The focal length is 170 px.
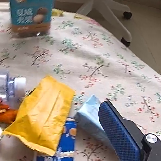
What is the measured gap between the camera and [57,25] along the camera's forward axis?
0.408 m

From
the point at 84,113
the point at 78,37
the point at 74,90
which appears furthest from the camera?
the point at 78,37

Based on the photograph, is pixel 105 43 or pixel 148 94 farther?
pixel 105 43

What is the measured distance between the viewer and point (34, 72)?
12.16 inches

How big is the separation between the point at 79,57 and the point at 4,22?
213 millimetres

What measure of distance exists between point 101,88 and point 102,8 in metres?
0.620

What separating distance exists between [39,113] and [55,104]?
0.029m

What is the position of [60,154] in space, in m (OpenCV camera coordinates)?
(-0.022, 0.102, 0.216)

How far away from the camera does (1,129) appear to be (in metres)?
0.213

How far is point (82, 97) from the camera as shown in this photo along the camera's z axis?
306 mm

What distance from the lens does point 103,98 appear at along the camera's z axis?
0.317 meters

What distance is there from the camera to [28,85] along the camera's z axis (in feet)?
0.954

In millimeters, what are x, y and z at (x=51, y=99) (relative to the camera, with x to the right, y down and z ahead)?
(-42, 28, 245)

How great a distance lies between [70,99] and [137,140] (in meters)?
0.188

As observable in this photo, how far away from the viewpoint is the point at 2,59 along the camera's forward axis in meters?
0.309

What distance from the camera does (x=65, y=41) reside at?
367 mm

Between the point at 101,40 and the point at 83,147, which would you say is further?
the point at 101,40
